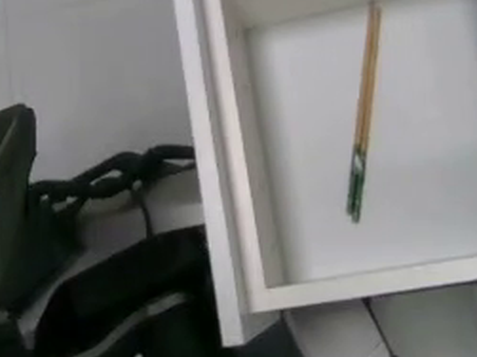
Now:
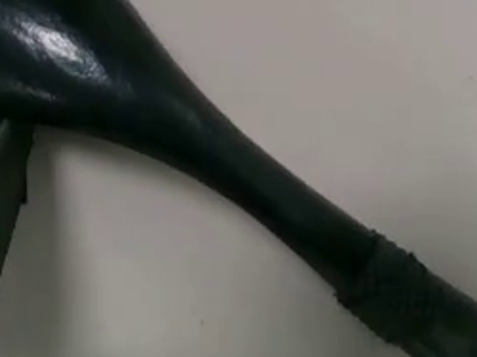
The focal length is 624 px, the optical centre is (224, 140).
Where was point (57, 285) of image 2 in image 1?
out of view
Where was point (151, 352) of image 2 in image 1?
out of view
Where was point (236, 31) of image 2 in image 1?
out of view
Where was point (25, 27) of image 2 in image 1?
out of view
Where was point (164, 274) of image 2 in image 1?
out of view
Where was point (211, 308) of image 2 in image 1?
out of view
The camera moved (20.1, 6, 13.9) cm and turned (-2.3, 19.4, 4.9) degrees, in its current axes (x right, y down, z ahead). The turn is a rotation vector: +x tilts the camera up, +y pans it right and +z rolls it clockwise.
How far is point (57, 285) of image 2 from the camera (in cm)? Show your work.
Same point in image 1: out of view, so can't triangulate
Estimated depth ≈ 12.8 cm
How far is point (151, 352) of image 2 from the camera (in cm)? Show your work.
Same point in image 1: out of view, so can't triangulate
Estimated depth ≈ 12.9 cm
